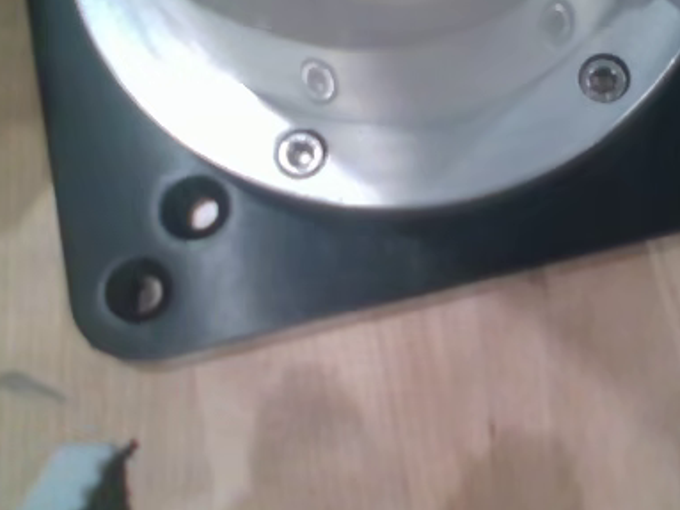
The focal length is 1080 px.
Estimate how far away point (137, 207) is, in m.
0.197
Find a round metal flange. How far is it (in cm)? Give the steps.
Pixel: (492, 123)
Opposite edges: (98, 49), (667, 72)
Size in the image = sqrt((667 - 98)^2 + (72 - 49)^2) = 569 px
Real size: about 10.0 cm
Depth = focal length * real size / size in the image = 1080 * 10.0 / 569 = 19.0 cm
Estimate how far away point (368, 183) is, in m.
0.185
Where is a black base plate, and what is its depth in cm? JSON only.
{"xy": [157, 294], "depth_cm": 19.7}
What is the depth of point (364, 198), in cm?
18.4
